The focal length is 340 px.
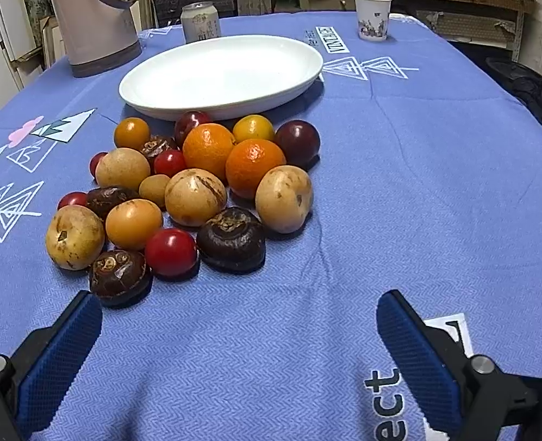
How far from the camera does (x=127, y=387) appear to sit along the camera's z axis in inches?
6.04

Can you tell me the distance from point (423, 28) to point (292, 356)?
72.1cm

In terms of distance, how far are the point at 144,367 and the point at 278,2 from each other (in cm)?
171.3

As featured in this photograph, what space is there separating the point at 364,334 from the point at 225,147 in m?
0.166

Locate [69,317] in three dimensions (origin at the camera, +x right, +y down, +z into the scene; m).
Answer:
(-0.060, 0.031, 0.086)

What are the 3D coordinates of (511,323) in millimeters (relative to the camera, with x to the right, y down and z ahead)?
(152, 66, 162)

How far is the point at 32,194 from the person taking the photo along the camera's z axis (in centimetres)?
28.5

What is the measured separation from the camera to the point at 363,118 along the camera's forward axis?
33.2cm

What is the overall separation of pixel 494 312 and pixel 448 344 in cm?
13.1

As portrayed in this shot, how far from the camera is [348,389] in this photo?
149 millimetres

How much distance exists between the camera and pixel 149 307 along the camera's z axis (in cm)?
19.3

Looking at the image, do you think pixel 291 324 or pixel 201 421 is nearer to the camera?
pixel 201 421

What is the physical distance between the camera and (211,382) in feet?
0.515

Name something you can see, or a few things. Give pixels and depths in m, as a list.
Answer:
- drink can (201, 20): 0.479 m
- dark brown fruit (120, 277): 0.186 m
- empty white oval plate (220, 75): 0.430 m
- paper cup (373, 15): 0.492 m

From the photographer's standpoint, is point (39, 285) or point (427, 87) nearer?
point (39, 285)

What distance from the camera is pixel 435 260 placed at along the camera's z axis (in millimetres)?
203

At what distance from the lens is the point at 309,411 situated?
0.468ft

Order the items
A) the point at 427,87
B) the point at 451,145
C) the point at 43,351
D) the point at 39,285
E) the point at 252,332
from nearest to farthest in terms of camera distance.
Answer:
the point at 43,351, the point at 252,332, the point at 39,285, the point at 451,145, the point at 427,87
